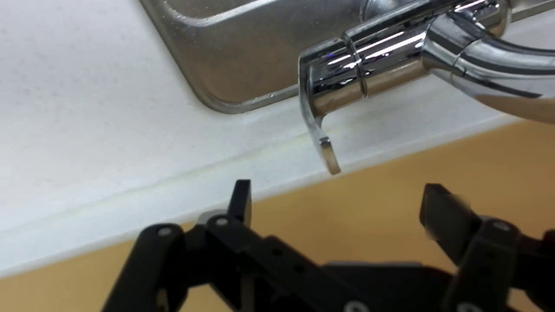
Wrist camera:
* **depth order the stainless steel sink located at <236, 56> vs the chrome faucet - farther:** the stainless steel sink
